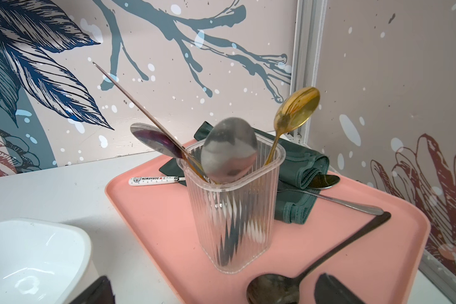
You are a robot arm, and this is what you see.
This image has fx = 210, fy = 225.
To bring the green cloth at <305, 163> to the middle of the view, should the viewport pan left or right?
right

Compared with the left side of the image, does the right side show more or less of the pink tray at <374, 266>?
more

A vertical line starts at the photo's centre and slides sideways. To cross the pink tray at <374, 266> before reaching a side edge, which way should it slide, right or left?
right

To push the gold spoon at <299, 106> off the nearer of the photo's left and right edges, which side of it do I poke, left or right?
left

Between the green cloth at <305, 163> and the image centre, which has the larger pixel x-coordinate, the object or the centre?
the object

